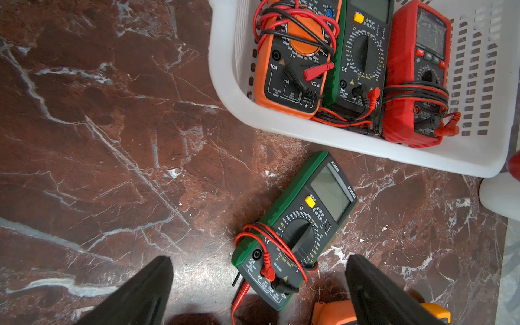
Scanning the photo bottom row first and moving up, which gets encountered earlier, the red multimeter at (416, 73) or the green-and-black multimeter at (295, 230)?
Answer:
the green-and-black multimeter
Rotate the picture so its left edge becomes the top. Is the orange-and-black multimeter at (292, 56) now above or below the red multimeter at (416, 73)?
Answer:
above
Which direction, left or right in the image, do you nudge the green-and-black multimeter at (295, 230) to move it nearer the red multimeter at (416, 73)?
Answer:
right
